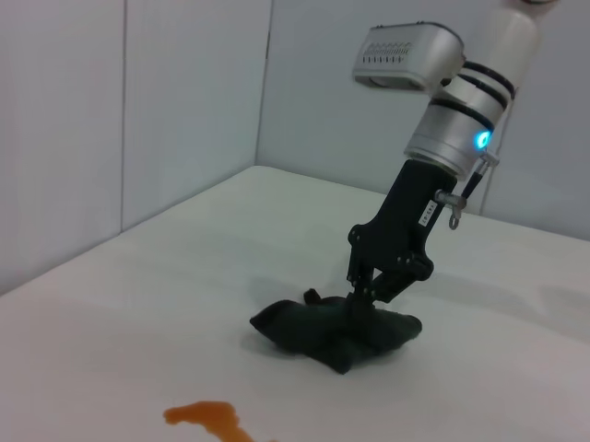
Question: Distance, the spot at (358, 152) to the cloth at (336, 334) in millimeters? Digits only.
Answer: 510

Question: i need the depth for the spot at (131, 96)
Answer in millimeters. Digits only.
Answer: 624

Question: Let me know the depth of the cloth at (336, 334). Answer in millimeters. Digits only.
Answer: 491

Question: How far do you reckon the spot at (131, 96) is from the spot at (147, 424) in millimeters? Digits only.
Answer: 370

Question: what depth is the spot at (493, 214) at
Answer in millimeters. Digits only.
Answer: 905

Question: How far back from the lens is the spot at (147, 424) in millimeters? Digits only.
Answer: 397

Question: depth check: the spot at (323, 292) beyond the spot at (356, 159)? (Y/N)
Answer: N

